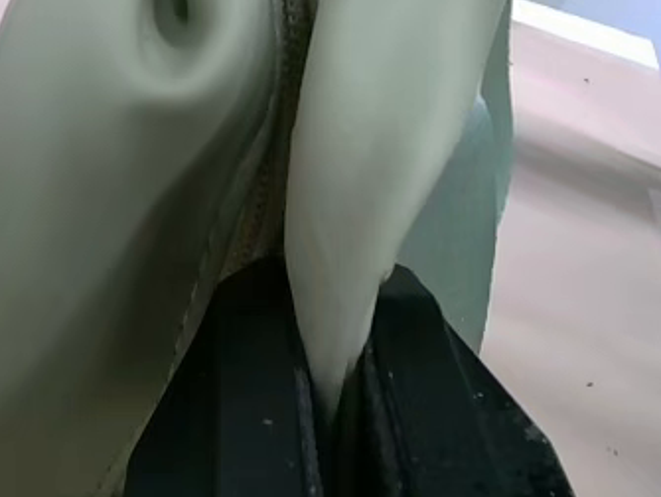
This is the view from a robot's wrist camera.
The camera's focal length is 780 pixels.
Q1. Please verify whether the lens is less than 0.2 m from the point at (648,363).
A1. No

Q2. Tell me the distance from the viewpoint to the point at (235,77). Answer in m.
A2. 0.078 m

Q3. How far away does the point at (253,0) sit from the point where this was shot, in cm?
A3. 8.2 cm

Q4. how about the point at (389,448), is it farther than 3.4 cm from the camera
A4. Yes

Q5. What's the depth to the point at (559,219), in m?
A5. 0.404 m

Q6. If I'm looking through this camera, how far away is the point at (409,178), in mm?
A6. 73 mm

